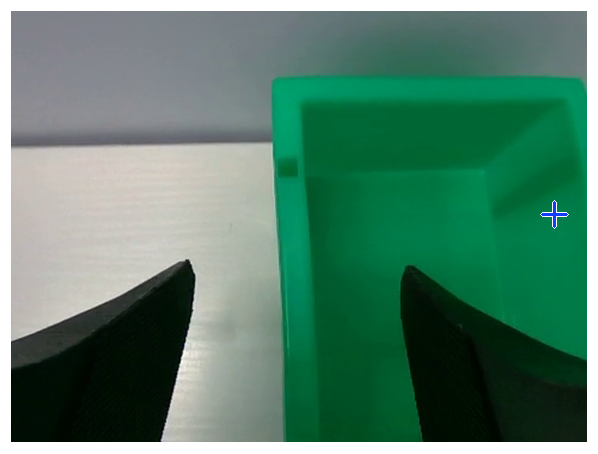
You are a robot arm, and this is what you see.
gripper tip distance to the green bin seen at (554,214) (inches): 4
